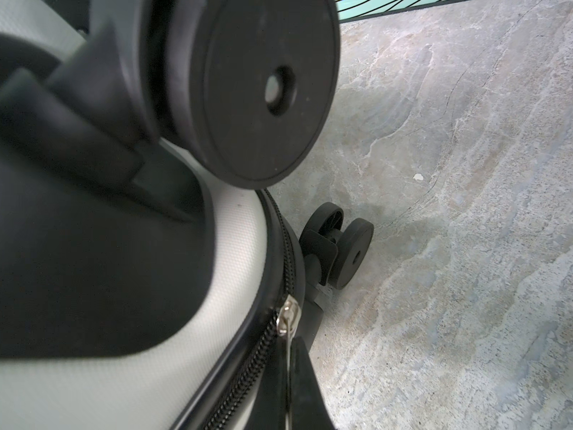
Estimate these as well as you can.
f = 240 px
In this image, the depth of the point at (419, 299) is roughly 19 cm.
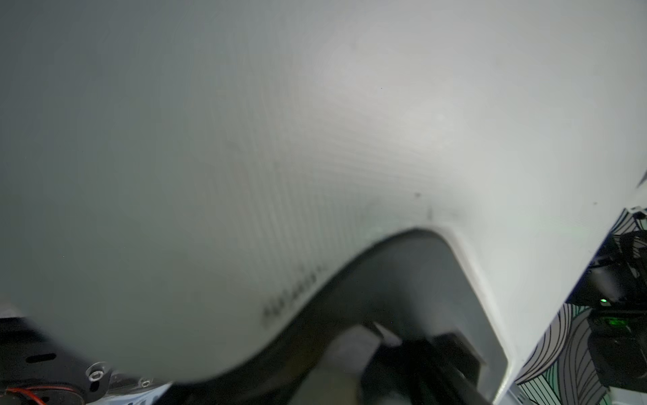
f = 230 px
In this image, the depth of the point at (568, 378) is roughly 53 cm.
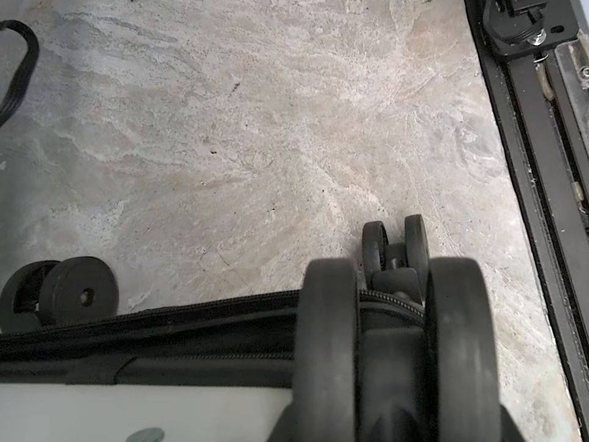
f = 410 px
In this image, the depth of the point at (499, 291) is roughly 28 cm.
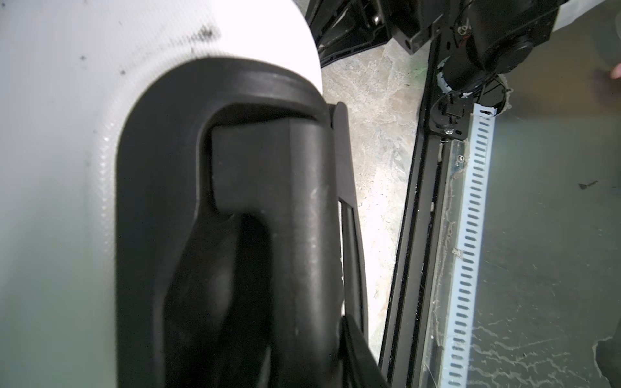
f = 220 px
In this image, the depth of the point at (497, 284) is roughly 33 cm.
